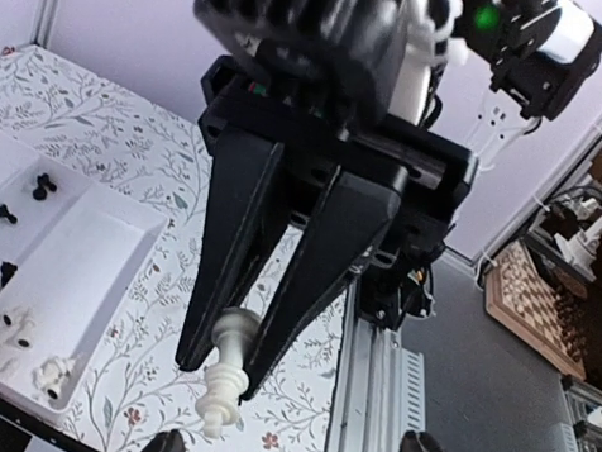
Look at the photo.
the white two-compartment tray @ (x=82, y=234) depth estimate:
44 cm
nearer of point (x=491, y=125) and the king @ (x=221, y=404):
The king @ (x=221, y=404)
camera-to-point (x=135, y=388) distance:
35 cm
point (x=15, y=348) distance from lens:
30 cm
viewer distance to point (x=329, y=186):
13 cm
